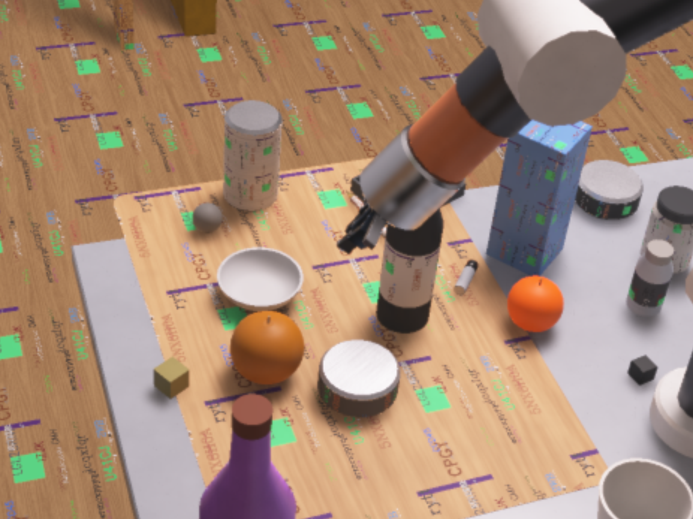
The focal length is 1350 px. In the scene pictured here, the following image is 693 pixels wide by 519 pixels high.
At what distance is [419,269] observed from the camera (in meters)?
1.428

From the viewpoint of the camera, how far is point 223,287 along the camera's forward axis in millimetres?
1484

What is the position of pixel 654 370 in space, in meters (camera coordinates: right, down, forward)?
(0.335, 0.121, 1.452)

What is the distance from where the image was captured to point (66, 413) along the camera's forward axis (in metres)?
2.359

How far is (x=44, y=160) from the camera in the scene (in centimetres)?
286.6

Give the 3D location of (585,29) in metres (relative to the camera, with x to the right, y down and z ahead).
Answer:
(0.164, -0.158, 0.912)

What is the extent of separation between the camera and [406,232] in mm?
1397

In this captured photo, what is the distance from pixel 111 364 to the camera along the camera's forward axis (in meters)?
1.427

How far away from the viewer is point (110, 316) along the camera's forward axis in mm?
1479

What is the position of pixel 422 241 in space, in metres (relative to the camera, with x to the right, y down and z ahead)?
(0.080, -0.019, 1.400)

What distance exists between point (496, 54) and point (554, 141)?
51.5 centimetres

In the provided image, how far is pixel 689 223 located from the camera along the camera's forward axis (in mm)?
1542

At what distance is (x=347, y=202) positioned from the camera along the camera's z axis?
1.651 meters
